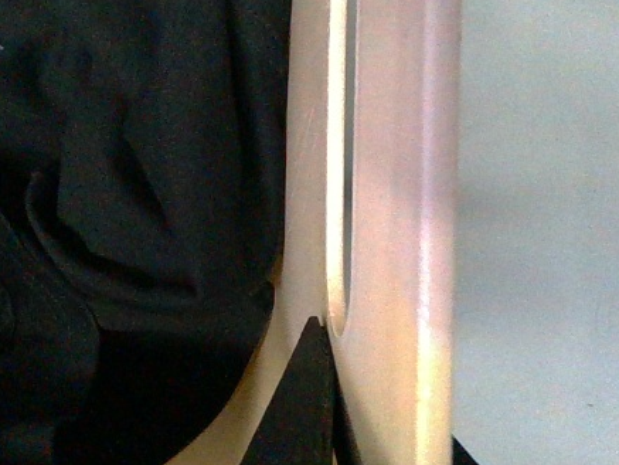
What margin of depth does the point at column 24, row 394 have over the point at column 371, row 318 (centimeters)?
14.8
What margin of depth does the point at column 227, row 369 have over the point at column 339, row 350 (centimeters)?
13.7
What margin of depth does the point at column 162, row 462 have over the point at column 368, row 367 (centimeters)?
14.3
